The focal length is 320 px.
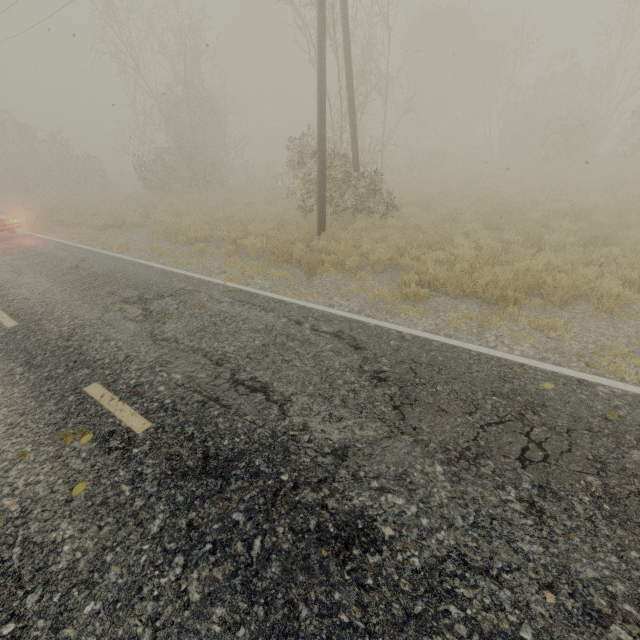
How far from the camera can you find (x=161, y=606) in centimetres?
228

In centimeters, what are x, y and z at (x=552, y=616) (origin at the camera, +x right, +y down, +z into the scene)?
(150, 192, 207)

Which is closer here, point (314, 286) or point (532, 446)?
point (532, 446)

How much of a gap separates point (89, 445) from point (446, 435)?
393 centimetres

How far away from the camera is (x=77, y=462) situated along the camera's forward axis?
3404 millimetres

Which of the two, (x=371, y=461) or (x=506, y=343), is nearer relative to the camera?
(x=371, y=461)

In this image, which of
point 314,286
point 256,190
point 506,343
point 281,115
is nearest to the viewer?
point 506,343

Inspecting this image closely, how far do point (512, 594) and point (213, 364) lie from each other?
160 inches

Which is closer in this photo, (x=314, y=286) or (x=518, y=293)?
(x=518, y=293)

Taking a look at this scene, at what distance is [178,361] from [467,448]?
13.3 ft

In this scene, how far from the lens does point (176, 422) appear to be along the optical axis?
379 centimetres

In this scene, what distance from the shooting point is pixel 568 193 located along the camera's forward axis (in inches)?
525

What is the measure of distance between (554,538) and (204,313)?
590 centimetres

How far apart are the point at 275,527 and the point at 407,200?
14426 millimetres

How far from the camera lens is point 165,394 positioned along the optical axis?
4238mm

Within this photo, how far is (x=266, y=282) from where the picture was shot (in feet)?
26.3

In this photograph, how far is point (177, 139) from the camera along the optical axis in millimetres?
20672

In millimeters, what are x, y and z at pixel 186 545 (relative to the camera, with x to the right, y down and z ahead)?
(-1088, 1837, 2607)

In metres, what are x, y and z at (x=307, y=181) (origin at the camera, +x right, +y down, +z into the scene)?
(-0.49, -5.41, 12.49)

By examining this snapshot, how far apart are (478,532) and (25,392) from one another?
5.79m

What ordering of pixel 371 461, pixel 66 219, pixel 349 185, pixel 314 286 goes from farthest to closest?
1. pixel 66 219
2. pixel 349 185
3. pixel 314 286
4. pixel 371 461
